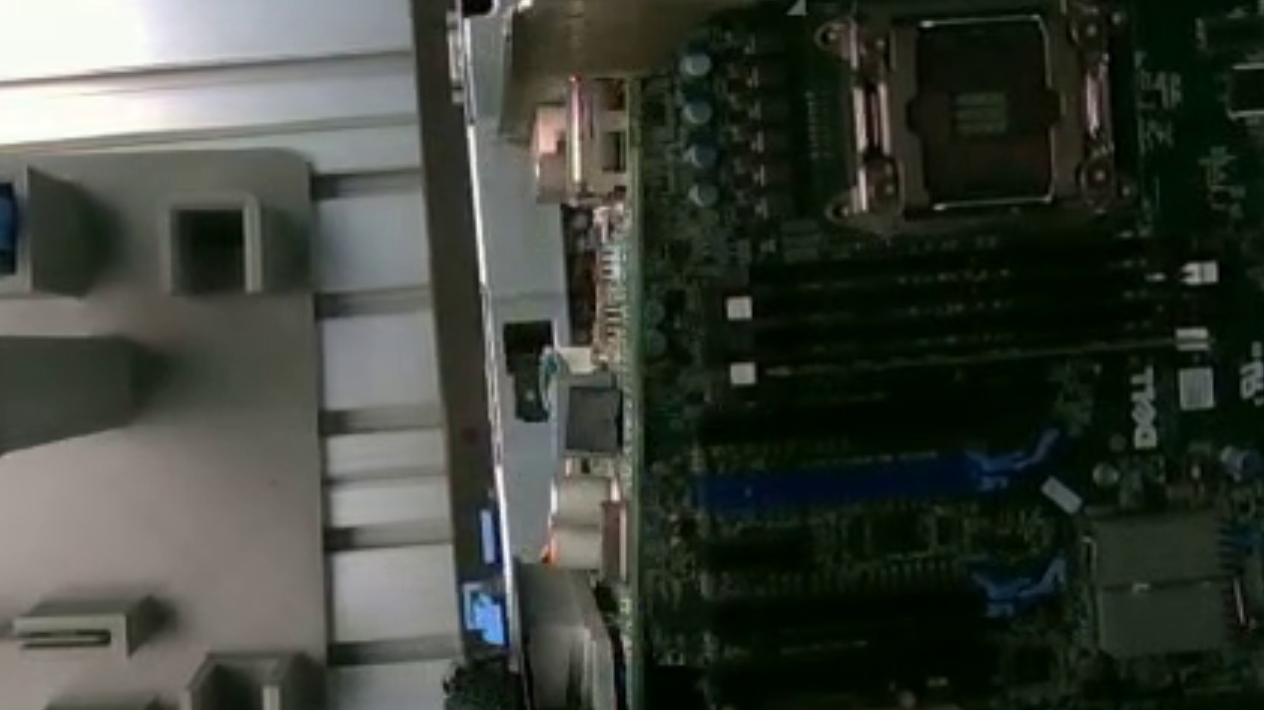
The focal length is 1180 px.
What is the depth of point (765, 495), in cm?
38.2
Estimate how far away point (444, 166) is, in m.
0.379
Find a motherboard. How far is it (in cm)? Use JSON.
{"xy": [1022, 465], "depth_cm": 37.3}
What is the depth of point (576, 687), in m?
0.147
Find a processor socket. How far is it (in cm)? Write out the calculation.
Position in the image: (980, 100)
Edge pixels: (852, 119), (1110, 104)
Apparent size = √((1110 − 852)² + (119 − 104)²) = 258 px
Physical size ≈ 8.5 cm
Depth = focal length × physical size / apparent size = 1180 × 8.5 / 258 = 38.9 cm
